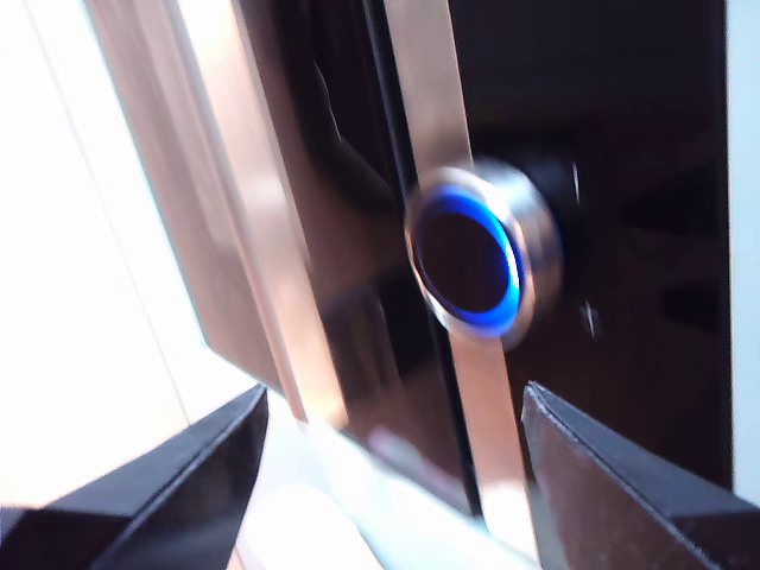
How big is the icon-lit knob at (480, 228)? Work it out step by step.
Real span ≈ 5.0 cm
Endpoints: (470, 168), (500, 337)
Span in pixels = sqrt((500 - 470)^2 + (337 - 168)^2) = 172 px
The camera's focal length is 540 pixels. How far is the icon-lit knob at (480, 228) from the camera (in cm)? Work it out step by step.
Distance from the camera = focal length * real span / span in pixels = 540 * 5.0 / 172 = 15.7 cm
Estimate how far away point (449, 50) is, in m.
0.15
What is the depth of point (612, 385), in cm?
15.7
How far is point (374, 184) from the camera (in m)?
0.20
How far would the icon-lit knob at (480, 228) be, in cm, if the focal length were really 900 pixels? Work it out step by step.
Distance from the camera = focal length * real span / span in pixels = 900 * 5.0 / 172 = 26.2 cm
